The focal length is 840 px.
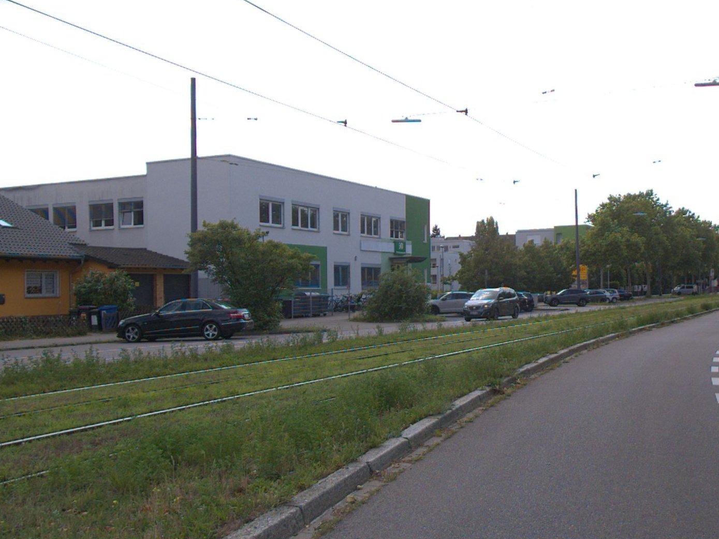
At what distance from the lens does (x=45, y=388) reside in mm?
13606

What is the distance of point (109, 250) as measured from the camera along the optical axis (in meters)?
46.7

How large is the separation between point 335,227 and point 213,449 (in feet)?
189

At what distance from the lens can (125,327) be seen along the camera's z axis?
30532 mm

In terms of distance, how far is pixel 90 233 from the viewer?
183 ft

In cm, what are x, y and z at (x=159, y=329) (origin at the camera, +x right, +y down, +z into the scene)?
(-708, 204, 3036)

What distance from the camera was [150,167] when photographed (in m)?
53.2

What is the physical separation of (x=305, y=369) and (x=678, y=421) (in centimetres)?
847

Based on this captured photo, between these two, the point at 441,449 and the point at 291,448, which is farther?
the point at 441,449

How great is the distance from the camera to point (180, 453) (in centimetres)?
727

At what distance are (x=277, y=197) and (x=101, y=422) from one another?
4509 cm

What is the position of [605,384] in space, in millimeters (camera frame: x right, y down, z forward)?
(3750, 1667, 12506)

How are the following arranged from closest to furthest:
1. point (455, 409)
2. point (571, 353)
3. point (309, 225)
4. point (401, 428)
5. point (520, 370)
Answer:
point (401, 428) → point (455, 409) → point (520, 370) → point (571, 353) → point (309, 225)

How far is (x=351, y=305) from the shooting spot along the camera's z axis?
56488 mm

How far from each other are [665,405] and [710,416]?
80cm

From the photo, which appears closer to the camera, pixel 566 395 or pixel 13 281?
pixel 566 395

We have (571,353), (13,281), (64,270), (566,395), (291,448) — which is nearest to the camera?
(291,448)

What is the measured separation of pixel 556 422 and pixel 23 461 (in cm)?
537

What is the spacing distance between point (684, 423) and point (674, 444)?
118cm

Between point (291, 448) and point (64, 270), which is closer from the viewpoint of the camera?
point (291, 448)

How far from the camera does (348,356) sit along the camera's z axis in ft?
63.7

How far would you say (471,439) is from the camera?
8208mm

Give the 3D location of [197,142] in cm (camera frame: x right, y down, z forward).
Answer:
(-757, -568, 3992)
